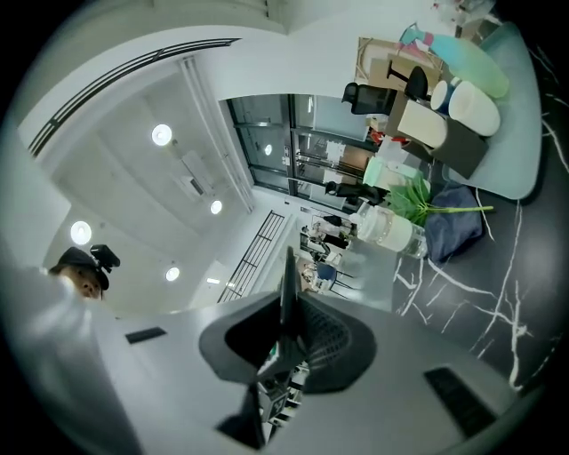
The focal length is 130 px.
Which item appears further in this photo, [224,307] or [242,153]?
[242,153]

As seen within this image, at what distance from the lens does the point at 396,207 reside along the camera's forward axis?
1.064ft

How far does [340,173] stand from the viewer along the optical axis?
3.46 m

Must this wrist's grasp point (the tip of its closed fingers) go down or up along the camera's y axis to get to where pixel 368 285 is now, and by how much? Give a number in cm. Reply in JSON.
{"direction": "down", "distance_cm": 91.4}

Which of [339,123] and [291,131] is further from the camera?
[291,131]

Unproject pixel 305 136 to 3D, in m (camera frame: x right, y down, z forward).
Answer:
(0.426, -2.296, 3.046)

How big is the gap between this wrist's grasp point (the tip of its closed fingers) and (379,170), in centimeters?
37.6

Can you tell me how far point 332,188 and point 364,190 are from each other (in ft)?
1.51

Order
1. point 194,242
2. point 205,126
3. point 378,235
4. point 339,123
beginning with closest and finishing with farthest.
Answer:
point 378,235
point 339,123
point 205,126
point 194,242

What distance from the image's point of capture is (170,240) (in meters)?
3.64

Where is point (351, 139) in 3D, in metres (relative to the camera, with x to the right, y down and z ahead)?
(1.441, -1.983, 2.611)

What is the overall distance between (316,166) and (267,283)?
14.431 ft

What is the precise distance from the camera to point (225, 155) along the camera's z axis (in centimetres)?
384.2

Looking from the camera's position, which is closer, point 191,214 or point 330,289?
point 330,289

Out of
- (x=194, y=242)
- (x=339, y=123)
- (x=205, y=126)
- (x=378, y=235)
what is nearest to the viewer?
(x=378, y=235)

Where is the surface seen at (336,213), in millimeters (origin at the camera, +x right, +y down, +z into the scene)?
(1699, -449, 4615)

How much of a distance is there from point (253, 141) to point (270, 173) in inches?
50.80

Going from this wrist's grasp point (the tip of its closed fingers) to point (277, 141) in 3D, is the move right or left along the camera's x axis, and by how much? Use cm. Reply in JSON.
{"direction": "left", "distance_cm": 30.3}

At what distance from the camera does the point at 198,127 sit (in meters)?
2.90

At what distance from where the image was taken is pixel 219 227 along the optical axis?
17.758 feet

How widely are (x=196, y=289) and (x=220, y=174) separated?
4731 mm

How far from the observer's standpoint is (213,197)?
15.171 feet

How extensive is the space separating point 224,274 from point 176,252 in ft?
6.43

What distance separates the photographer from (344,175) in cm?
345.3

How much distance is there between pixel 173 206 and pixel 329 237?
5257 millimetres

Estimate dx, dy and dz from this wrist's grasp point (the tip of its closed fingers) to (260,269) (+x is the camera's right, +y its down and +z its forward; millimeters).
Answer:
(-1032, 1576, 4749)

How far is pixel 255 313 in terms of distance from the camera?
68 millimetres
